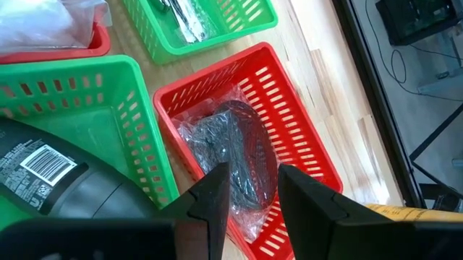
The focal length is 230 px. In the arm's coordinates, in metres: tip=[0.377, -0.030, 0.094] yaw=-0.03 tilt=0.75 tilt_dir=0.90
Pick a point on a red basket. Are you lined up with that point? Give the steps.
Red basket: at (251, 69)
Where the gripper would land if it went straight down: (182, 176)
Offset right in the picture ≈ 0.049 m
Offset up in the picture ≈ 0.096 m
Picture right, in the arm's axes = (cos(yaw), sin(yaw)) = (cos(-0.03), sin(-0.03)) = (1.000, -0.030)
Picture up, in the arm's axes = (-sin(yaw), cos(yaw)) = (0.030, 1.000)
Move = offset right × picture right + offset up × picture up = 0.049 × (1.000, -0.030) + 0.096 × (0.030, 1.000) = (0.052, 0.095) m
Goal = tip + move = (0.377, -0.030) + (0.052, 0.095) = (0.429, 0.065) m
Length of the move = √(0.052² + 0.095²) = 0.108 m
Lined up (within 0.02 m)? 0.108 ≥ 0.02, so no
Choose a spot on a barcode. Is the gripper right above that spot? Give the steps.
Barcode: at (47, 163)
Where the gripper would land if it went straight down: (182, 176)
Offset right in the picture ≈ -0.088 m
Offset up in the picture ≈ 0.004 m
Picture right, in the arm's axes = (cos(yaw), sin(yaw)) = (cos(-0.03), sin(-0.03)) = (1.000, -0.030)
Picture up, in the arm's axes = (-sin(yaw), cos(yaw)) = (0.030, 1.000)
Move = offset right × picture right + offset up × picture up = -0.088 × (1.000, -0.030) + 0.004 × (0.030, 1.000) = (-0.088, 0.007) m
Goal = tip + move = (0.377, -0.030) + (-0.088, 0.007) = (0.289, -0.023) m
Length of the move = √((-0.088)² + 0.007²) = 0.088 m
Lined up (within 0.02 m)? 0.088 ≥ 0.02, so no
